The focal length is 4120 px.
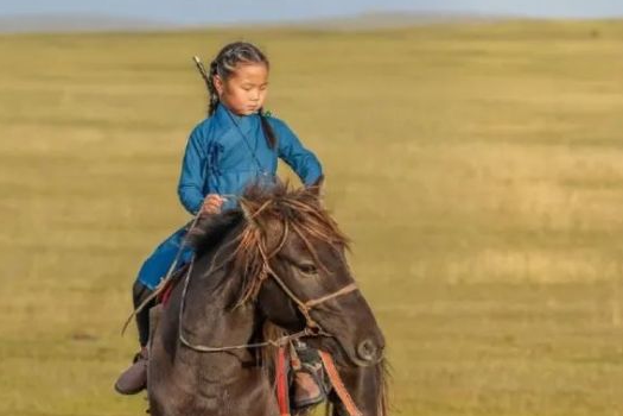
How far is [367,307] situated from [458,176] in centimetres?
5871

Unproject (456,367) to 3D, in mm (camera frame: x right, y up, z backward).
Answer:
(1594, -1758, -45385)

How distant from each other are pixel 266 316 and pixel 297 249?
56cm

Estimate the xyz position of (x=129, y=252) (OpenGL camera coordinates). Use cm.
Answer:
(-273, -67, -6190)

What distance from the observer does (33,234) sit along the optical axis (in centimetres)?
6500

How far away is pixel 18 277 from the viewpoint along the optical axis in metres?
57.5

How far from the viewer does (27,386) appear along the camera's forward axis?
42.3m

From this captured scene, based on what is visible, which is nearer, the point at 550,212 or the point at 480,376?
the point at 480,376

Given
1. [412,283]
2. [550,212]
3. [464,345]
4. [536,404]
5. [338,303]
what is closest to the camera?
[338,303]

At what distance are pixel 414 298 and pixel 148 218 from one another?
44.4 feet

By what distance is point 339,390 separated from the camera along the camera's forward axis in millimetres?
20259

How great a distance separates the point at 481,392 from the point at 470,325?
8.87m

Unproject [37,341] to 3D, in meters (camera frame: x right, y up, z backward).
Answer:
(-3.20, -1.56, -48.03)

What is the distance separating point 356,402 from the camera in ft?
68.2

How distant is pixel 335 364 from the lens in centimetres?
2020

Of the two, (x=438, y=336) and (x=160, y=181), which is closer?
(x=438, y=336)

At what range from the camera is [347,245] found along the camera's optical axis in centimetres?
1813

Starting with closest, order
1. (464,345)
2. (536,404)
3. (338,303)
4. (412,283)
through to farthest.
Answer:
1. (338,303)
2. (536,404)
3. (464,345)
4. (412,283)

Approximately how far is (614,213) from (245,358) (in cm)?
4985

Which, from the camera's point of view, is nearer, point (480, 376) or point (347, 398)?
point (347, 398)

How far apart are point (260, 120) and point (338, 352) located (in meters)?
2.22

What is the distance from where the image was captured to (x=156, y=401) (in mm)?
18528

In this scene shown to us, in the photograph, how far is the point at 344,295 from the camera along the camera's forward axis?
1769 cm
